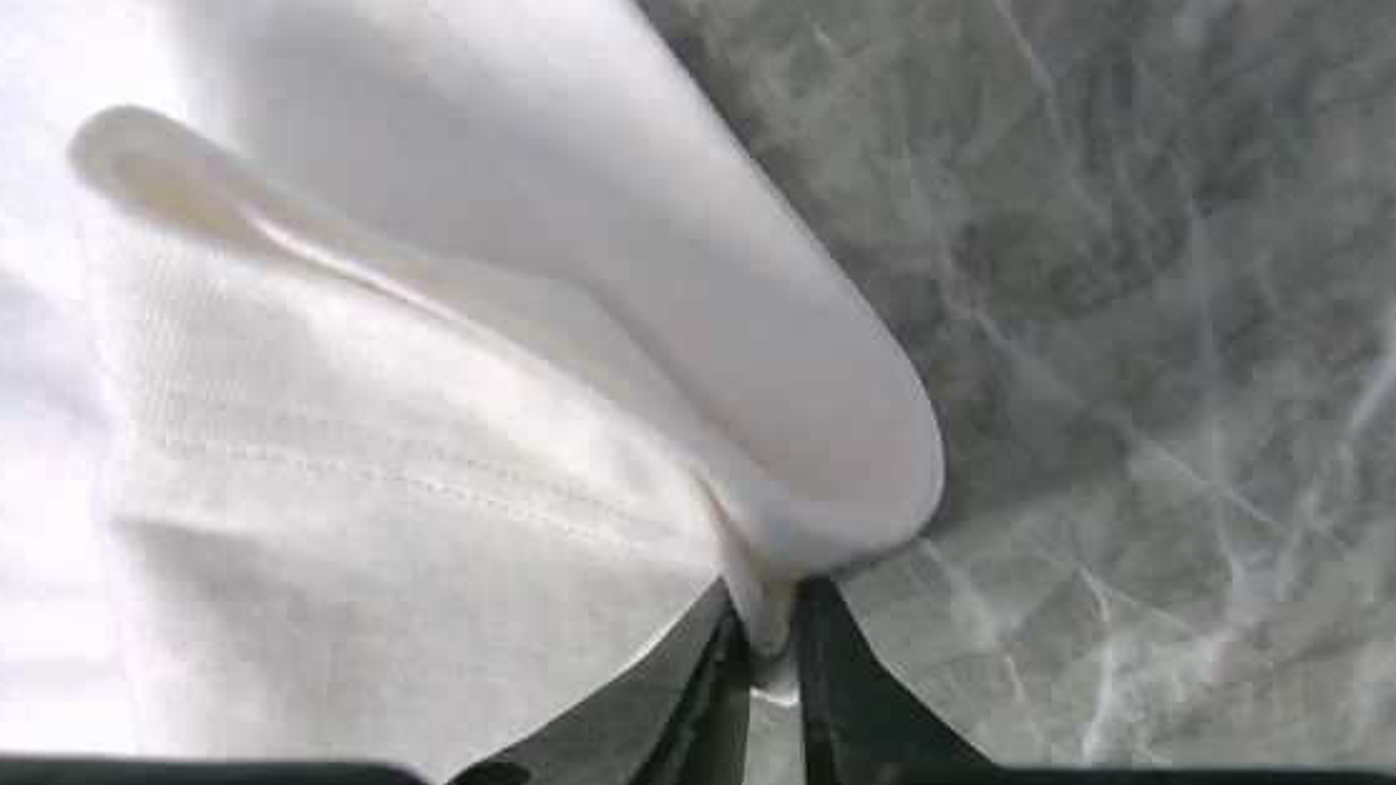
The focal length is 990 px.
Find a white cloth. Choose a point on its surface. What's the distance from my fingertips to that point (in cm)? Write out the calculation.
Where the fingertips would meet: at (774, 599), depth ≈ 14.9 cm
White cloth: at (479, 356), depth ≈ 12.9 cm
Ahead = object depth - fingertip depth = 12.9 - 14.9 = -2.0 cm
Right of the fingertips ≈ -3.8 cm
Down from the fingertips ≈ -3.4 cm
Distance = √(ahead² + right² + down²) = √((-2.0)² + (-3.8)² + (-3.4)²) = 5.5 cm
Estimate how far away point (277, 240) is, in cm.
12.0
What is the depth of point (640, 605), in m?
0.154
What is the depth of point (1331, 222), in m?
0.114
